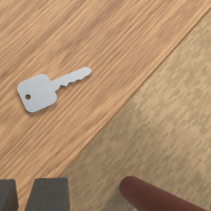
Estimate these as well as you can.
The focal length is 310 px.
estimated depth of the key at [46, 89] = 8.9in
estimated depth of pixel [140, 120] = 47.8in
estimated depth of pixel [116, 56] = 9.5in
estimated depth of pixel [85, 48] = 9.4in
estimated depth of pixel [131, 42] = 9.6in
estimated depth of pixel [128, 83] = 9.4in
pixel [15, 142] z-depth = 8.8in
